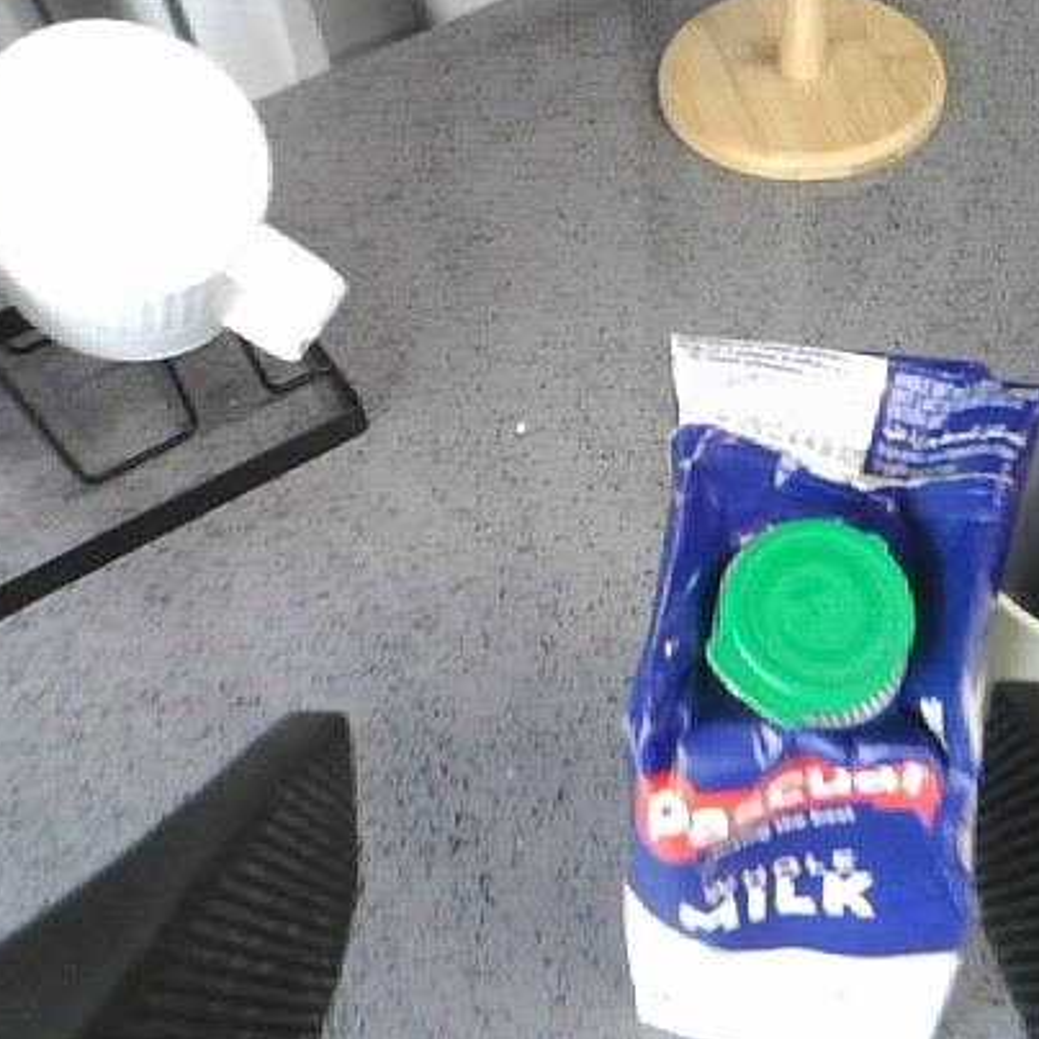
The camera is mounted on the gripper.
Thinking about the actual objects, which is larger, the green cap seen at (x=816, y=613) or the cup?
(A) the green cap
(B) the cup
(B) the cup
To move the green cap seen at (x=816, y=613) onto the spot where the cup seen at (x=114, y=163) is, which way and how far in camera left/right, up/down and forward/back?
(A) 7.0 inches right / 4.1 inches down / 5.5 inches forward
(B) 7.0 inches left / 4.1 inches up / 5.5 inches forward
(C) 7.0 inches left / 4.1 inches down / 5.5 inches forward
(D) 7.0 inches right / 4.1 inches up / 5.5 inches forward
(B) 7.0 inches left / 4.1 inches up / 5.5 inches forward
